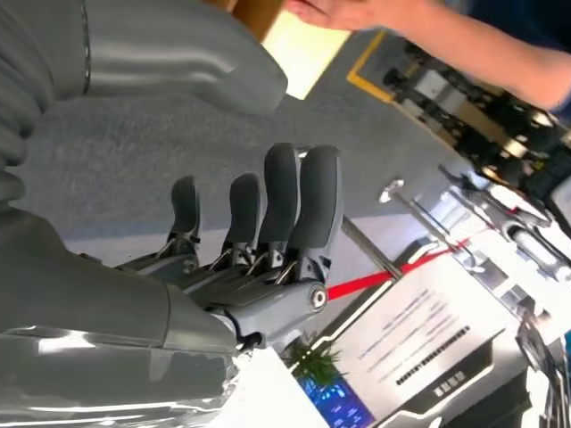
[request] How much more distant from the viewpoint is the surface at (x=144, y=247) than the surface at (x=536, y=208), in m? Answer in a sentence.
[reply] The depth offset of the surface at (x=144, y=247) relative to the surface at (x=536, y=208) is 0.30 m.
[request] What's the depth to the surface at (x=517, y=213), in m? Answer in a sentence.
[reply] Relative to the camera, the surface at (x=517, y=213) sits at a depth of 1.68 m.
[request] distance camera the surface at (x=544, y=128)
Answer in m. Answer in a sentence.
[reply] The depth at the surface at (x=544, y=128) is 1.66 m.
